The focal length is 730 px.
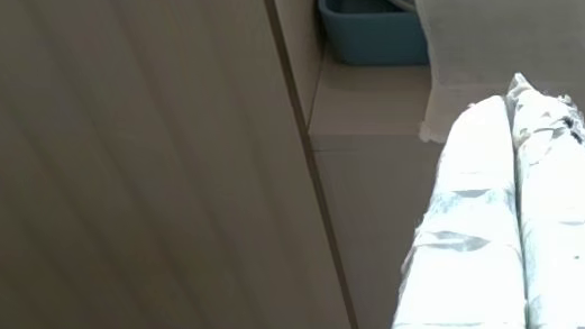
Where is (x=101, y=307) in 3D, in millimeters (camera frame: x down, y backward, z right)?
(112, -616, -143)

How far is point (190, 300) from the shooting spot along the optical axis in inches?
23.22

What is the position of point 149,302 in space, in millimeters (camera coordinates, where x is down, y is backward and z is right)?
(107, -602, -105)

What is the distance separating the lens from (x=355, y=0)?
0.494m

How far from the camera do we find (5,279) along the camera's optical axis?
606 millimetres

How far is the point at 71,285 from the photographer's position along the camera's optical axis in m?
0.598

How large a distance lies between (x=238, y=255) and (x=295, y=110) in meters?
0.150

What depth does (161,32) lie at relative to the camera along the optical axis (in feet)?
1.281

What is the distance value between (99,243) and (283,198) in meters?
0.151

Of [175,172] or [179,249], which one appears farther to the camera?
[179,249]

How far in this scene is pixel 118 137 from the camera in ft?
1.504

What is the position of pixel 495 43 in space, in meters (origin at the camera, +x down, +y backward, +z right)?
(-0.073, -0.418, 0.122)

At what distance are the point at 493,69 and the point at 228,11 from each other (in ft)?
0.530

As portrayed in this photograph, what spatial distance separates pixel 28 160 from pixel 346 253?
214 millimetres

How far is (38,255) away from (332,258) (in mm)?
214

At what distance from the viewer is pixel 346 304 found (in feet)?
1.852

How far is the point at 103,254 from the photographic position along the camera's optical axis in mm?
558

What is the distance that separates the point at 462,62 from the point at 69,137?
0.239 m

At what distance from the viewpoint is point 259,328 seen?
60.5 cm
